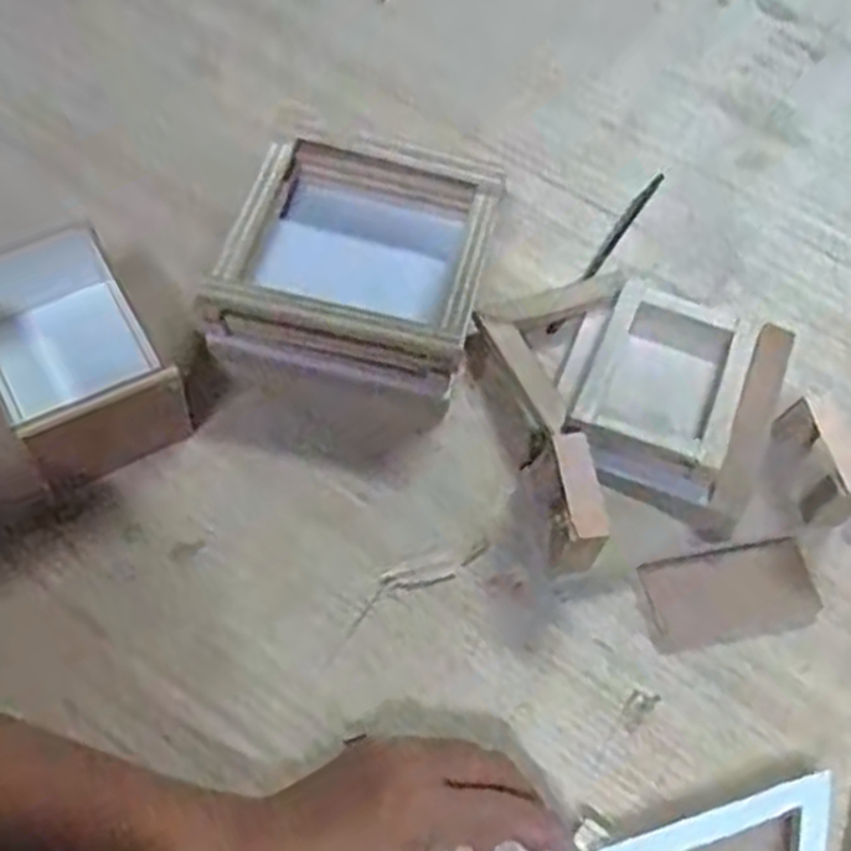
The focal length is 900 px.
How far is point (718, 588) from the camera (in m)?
0.480
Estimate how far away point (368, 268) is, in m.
0.489
